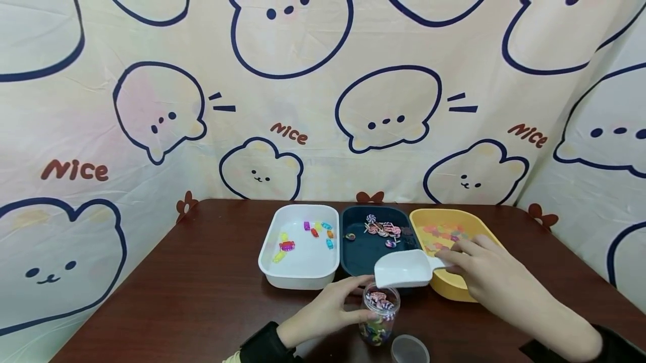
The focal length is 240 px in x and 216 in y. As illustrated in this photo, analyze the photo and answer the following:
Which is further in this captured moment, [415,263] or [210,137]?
[210,137]

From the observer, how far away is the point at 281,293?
494 millimetres

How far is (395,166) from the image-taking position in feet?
2.376

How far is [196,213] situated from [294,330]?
561mm

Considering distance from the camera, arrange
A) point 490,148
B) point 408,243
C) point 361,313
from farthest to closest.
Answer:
point 490,148 > point 408,243 > point 361,313

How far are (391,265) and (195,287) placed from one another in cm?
40.6

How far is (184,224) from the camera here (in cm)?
70.0

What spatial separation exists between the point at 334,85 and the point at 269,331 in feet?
1.963

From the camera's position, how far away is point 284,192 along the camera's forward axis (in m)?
0.779

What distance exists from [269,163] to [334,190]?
227mm

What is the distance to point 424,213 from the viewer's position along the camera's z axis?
0.648m

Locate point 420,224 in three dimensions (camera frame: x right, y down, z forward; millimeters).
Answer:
(291, 125, 654)

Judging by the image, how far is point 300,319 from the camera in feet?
1.087

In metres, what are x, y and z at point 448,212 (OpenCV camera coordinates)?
(0.350, 0.086, 0.625)

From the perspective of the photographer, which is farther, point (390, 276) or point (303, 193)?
point (303, 193)

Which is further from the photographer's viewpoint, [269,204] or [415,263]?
[269,204]

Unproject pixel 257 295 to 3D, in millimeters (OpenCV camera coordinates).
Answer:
(-114, 256, 493)

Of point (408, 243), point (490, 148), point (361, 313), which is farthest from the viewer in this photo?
point (490, 148)

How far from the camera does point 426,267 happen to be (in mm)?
334

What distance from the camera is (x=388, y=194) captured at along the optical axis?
0.763 m

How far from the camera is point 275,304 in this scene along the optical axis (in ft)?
1.555

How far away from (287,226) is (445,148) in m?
0.502

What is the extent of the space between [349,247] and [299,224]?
0.156m
